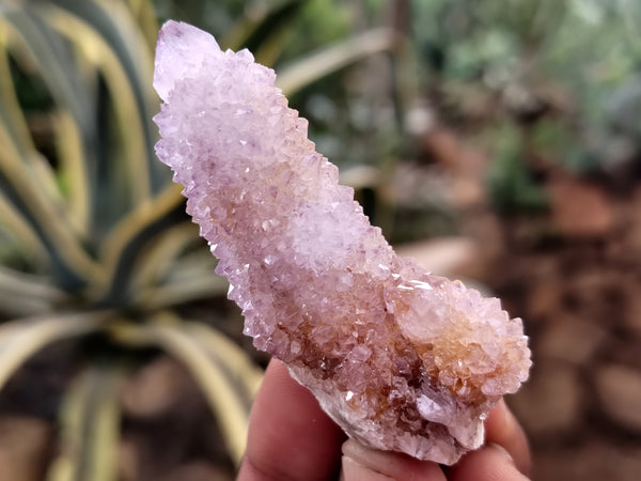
I want to know how far the green leaf @ (202, 370) is from the camera. -> 42.4 inches.
